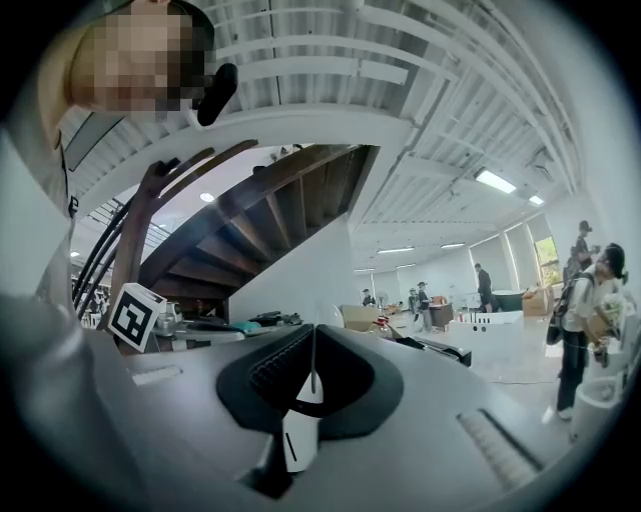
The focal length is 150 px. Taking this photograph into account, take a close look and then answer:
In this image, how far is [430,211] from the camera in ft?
8.243

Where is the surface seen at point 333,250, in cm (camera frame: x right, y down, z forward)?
(21.3, -1.0, 213.9)

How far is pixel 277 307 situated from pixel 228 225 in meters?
1.301

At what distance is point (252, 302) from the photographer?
1854 mm

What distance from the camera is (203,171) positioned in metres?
0.824

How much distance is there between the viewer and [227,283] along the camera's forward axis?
1518 millimetres

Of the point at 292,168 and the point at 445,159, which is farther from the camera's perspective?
the point at 445,159

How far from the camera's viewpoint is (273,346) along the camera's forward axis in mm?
68

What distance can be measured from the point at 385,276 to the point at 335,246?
12.424 feet

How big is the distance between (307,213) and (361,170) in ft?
2.530

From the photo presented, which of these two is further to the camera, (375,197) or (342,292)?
(342,292)

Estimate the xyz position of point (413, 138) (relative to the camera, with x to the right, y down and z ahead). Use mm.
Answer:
(746, -886, 912)

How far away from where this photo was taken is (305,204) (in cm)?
157.4

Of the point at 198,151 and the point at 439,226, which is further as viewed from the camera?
the point at 439,226

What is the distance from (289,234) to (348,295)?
1131mm

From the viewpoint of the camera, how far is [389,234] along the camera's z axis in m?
3.432

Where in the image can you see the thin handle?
(298, 441)

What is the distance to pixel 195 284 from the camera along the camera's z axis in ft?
4.102
